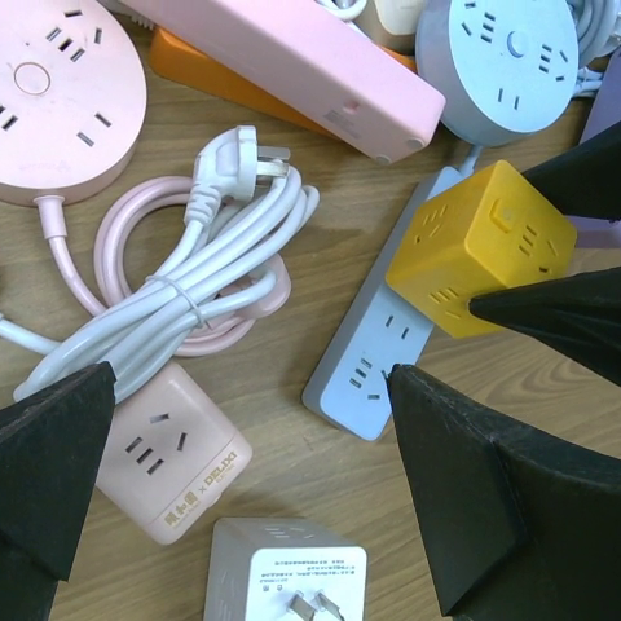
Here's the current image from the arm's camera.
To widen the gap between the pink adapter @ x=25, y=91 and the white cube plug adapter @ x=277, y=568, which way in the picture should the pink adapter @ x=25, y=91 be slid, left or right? left
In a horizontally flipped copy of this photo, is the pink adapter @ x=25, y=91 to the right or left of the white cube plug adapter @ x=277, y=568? right
